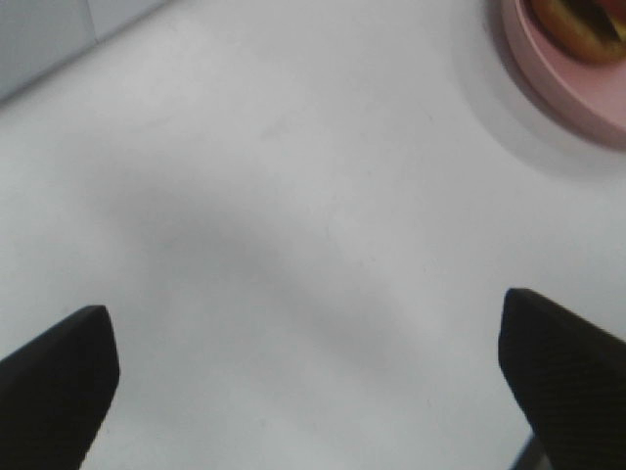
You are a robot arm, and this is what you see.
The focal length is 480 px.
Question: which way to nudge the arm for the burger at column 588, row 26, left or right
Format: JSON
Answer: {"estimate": "right"}

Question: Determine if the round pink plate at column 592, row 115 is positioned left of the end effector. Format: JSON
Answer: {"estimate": false}

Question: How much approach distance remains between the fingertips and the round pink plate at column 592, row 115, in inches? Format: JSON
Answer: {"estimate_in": 8.3}

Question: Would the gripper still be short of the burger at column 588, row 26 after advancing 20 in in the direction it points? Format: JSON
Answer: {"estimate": false}

